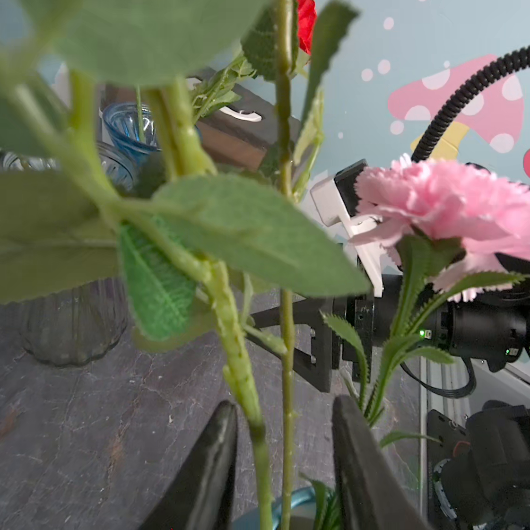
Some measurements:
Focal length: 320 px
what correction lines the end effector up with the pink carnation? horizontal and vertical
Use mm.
53mm to the right and 53mm up
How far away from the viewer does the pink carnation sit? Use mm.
101mm
